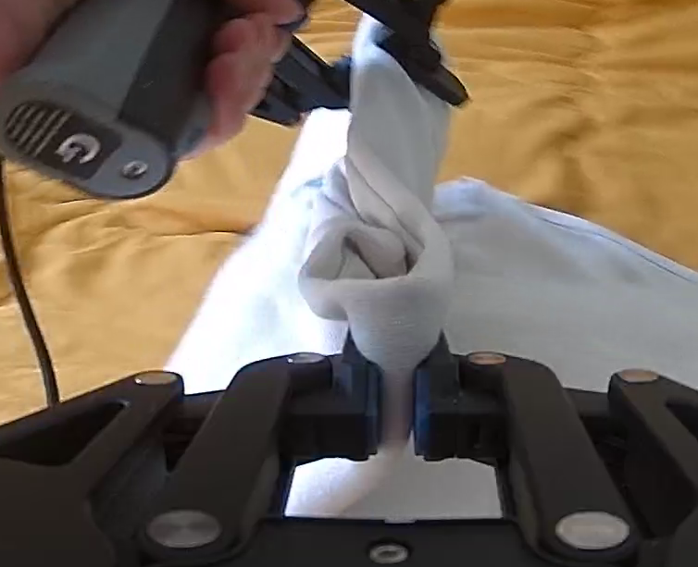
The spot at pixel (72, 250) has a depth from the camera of 441 millimeters.
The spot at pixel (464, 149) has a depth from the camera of 543 millimeters.
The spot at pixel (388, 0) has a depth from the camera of 236 millimeters.
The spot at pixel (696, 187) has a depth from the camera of 501 millimeters.
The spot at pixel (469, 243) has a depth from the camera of 426 millimeters.
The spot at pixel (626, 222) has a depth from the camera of 468 millimeters.
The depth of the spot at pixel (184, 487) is 67 millimeters.
